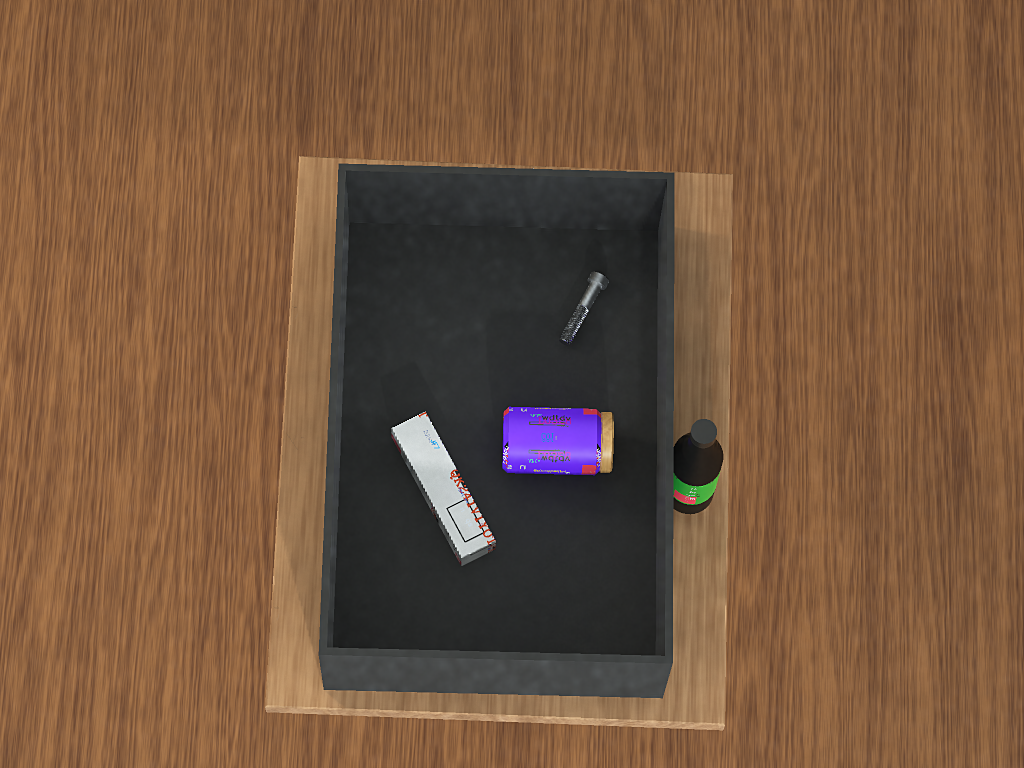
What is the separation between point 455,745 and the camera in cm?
445.8

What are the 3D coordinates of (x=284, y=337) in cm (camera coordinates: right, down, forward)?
(-32.9, -6.7, 464.6)

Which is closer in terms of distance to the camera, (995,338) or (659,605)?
(659,605)

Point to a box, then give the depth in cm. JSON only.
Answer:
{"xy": [443, 488], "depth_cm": 382.9}

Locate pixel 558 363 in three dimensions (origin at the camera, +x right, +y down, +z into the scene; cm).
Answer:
(5.7, -2.5, 392.3)

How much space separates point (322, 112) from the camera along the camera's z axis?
187.46 inches

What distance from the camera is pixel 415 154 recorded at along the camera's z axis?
4.74 metres

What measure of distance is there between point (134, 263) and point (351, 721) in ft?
2.47

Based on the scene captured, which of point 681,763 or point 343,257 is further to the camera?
point 681,763

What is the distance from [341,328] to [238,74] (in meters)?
1.06

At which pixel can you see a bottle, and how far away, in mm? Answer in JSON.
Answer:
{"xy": [696, 468], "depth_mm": 3720}

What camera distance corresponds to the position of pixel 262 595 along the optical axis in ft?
14.83

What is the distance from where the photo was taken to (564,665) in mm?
3652

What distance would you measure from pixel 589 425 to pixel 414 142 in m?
1.04

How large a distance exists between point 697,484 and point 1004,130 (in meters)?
1.25

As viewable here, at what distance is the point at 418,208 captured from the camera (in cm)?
392.8

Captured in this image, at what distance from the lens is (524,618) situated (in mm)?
3819

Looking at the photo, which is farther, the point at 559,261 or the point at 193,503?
the point at 193,503

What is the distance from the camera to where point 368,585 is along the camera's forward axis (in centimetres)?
382.8
